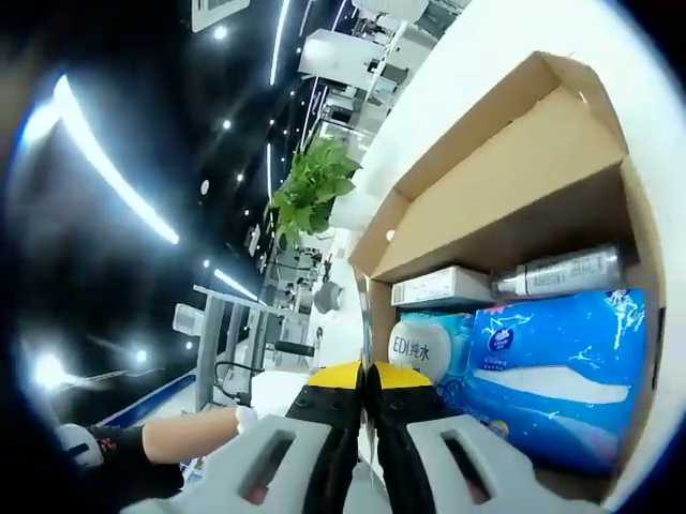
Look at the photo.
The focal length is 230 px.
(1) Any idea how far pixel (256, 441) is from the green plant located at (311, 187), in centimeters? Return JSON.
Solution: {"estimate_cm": 64.7}
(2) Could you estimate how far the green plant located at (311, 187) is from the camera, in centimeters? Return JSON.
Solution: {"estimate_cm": 62.4}
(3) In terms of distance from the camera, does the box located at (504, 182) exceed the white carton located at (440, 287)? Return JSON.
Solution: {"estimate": false}
